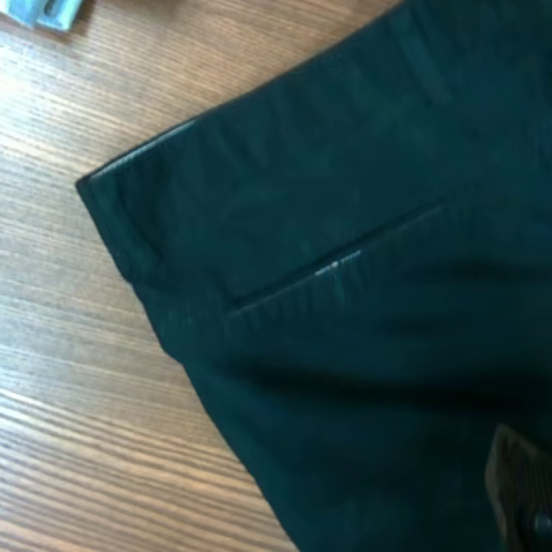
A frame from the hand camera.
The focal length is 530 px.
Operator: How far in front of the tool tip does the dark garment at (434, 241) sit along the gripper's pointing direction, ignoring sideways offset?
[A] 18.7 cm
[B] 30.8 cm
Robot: [A] 18.7 cm
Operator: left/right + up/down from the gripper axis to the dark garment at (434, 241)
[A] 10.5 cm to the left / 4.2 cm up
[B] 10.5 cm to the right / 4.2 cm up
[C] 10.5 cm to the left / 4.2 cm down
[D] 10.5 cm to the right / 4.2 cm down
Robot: [D] 10.5 cm to the right / 4.2 cm down
